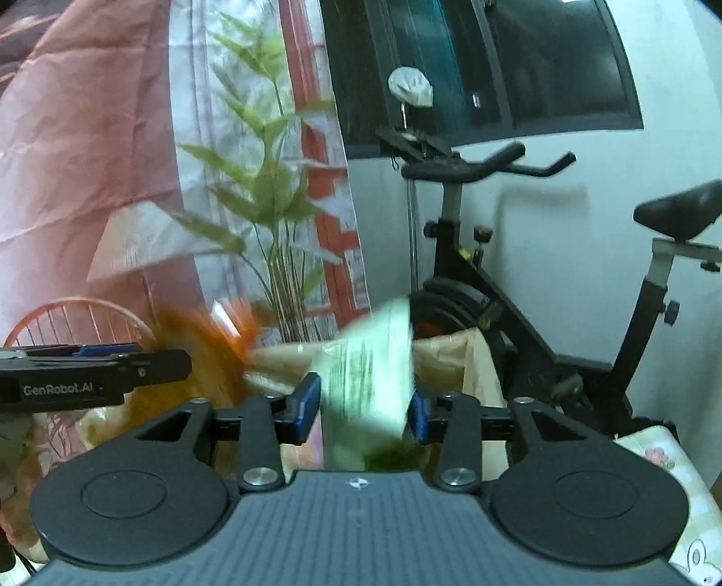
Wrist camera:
- what depth is the surface at <272, 132> at
Report lengths in metres.
- 0.641 m
- Is the surface at <327, 312> nearer to the camera than the surface at <113, 231>, or the other way round?
- the surface at <113, 231>
- Is the separation between the surface at <344, 212> and the camera under 2 m? Reply YES or NO.
- YES
- Please determine how far apart the surface at <272, 132> and the surface at <344, 212> are. Report lengths in metres.
- 0.250 m
- I'd like the distance from the camera to the surface at <289, 309>. Report lengths in metres.
- 0.728 m
